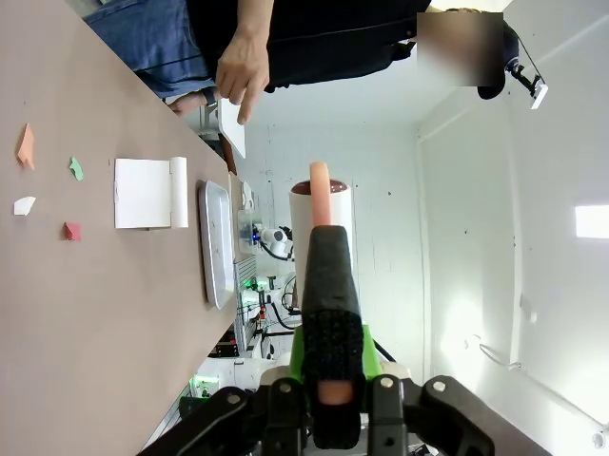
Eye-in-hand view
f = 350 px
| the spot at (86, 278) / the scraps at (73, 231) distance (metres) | 0.06 |
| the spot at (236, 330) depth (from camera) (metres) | 2.15 |
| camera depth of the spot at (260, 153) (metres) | 3.96 |
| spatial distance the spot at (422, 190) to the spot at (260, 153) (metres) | 2.02 |
